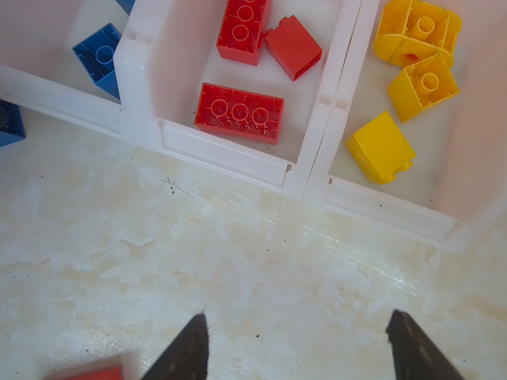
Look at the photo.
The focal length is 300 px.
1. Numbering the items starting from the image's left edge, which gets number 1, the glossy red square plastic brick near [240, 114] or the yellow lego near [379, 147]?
the glossy red square plastic brick
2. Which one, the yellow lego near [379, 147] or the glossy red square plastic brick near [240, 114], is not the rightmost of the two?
the glossy red square plastic brick
